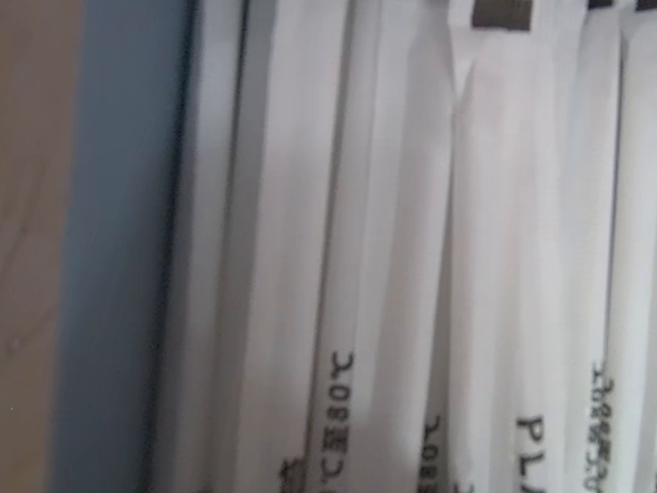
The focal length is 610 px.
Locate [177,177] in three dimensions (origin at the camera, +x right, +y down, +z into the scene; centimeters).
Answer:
(-2.0, -0.9, 9.3)

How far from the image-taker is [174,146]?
9.2cm

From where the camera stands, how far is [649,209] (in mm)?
104

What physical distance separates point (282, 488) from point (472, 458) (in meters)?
0.029

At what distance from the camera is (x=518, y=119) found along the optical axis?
9.5cm

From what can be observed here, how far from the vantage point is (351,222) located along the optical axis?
0.093 metres

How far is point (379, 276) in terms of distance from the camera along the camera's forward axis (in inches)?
3.71

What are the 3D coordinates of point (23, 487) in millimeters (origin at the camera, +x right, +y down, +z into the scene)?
(-40, 30, 95)

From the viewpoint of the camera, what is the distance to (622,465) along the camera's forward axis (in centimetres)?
10.3

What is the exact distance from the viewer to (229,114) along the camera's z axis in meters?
0.091

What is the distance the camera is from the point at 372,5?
93 millimetres

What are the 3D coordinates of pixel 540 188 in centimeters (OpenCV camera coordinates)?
(3.6, -0.9, 9.7)

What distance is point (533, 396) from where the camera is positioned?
0.096m

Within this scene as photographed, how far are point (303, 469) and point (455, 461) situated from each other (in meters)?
0.023

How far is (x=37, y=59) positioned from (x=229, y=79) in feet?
0.084

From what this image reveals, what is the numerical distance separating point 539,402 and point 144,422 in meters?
0.059

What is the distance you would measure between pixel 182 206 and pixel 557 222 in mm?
59

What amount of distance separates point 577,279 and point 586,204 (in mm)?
13
